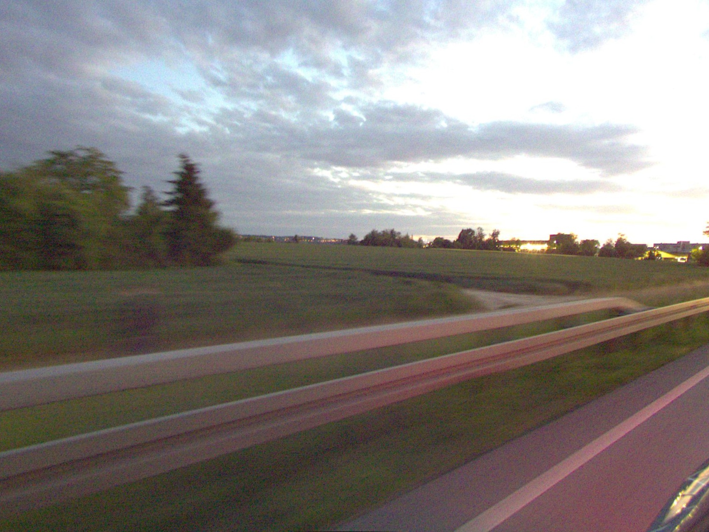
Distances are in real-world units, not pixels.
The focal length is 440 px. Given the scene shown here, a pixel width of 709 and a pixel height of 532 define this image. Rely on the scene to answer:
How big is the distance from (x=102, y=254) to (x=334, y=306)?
23771 millimetres

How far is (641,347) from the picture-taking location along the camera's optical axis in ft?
27.0

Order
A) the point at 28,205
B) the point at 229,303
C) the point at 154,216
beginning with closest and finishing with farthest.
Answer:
the point at 229,303
the point at 28,205
the point at 154,216

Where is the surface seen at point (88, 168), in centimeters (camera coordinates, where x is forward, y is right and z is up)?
(4690, -2867, 1009)

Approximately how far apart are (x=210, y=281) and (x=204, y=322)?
10.0 m

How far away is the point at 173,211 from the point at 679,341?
35914 mm

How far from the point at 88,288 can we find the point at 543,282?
25875mm

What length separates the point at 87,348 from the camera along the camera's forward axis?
32.2 feet

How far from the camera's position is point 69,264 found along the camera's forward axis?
29086mm

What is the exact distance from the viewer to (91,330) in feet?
34.2

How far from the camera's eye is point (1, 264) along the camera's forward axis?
26.9 m

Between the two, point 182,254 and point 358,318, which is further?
point 182,254

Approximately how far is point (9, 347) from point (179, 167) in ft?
108

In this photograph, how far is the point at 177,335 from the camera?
11095 mm

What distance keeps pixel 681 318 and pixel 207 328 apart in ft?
36.4

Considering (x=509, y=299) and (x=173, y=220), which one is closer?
(x=509, y=299)

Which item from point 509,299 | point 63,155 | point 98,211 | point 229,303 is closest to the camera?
point 229,303

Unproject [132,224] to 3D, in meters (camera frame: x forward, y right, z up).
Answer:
(33.30, -16.96, 3.04)

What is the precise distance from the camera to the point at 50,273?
24827mm

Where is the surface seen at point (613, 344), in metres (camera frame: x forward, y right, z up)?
(7.94, 4.62, -1.35)

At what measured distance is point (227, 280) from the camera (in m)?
22.1

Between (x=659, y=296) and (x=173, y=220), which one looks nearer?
(x=659, y=296)

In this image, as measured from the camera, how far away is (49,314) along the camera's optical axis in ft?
35.5
